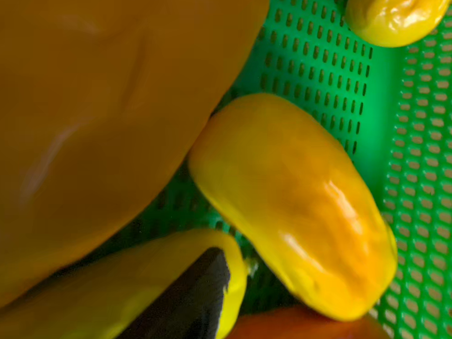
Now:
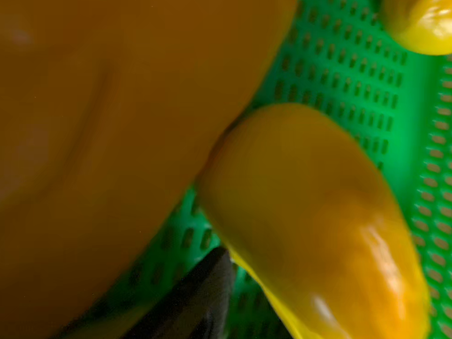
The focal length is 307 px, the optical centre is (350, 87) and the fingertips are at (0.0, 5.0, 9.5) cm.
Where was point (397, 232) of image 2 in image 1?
[354, 186]
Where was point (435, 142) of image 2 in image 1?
[401, 121]
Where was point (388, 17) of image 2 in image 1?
[352, 18]
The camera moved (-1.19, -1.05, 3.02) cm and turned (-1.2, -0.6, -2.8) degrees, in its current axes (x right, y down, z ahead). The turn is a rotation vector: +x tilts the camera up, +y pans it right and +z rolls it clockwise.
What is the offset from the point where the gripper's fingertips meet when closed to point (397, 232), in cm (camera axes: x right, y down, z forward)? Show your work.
In image 1: (354, 186)
Lens distortion: small
Corrected for the turn = (354, 186) rotated by (1.2, 0.6, 2.8) degrees = (353, 179)
Parallax in y = 179 - 232 = -53 px
Pixels from centre = 179 - 87 = 92 px
Depth = (focal length * move down - pixels from centre * move ahead) / parallax = (307 * (-1.05) - 92 * 3.02) / (-53) = (-322.35 - 277.84) / (-53) = -600.19 / (-53) = 11.3 cm
Right of the camera ≈ 1.7 cm
Down from the camera ≈ 5.0 cm
From the fingertips = (right, down, depth) - fingertips = (1.7, 5.0, 11.3) - (0.0, 5.0, 9.5) = (1.7, 0.0, 1.8) cm
Between the fingers? no
